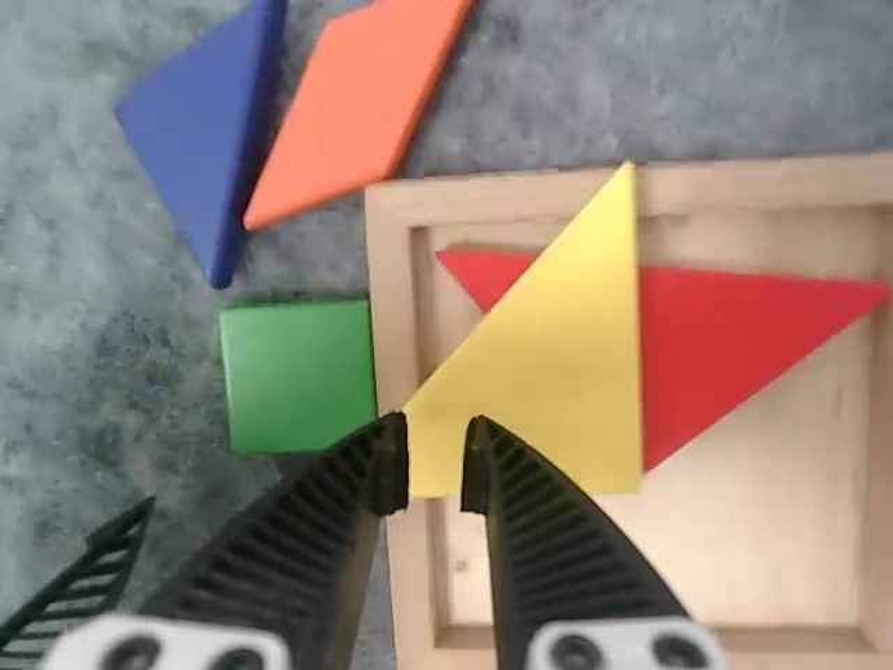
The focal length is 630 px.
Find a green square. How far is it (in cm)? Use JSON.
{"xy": [299, 369], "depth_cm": 14.5}
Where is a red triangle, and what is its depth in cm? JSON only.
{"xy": [720, 331], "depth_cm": 13.5}
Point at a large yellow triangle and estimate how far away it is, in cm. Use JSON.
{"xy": [547, 366], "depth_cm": 13.3}
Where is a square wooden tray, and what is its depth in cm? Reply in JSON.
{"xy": [763, 524], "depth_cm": 14.9}
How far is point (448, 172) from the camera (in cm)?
14.6
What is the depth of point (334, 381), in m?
0.145
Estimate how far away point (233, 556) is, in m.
0.082
